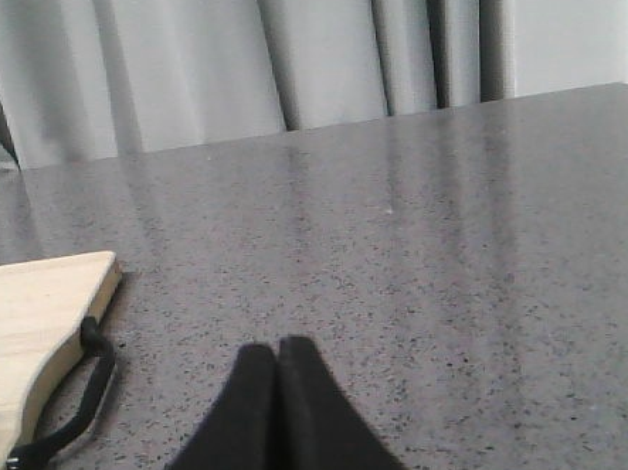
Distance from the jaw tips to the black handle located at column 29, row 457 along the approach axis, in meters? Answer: 0.114 m
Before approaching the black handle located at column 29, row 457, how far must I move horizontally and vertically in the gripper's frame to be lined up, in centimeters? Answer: left by 9.4 cm and down by 11.1 cm
